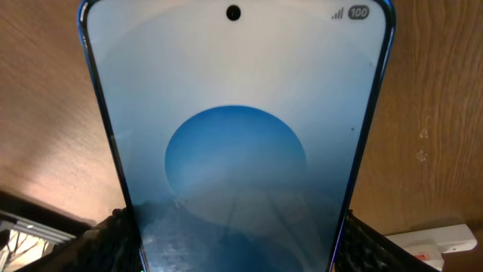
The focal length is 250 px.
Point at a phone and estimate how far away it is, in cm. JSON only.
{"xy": [237, 80], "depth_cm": 6.6}
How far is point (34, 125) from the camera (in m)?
0.230
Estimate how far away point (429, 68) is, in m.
0.184
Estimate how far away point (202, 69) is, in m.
0.065
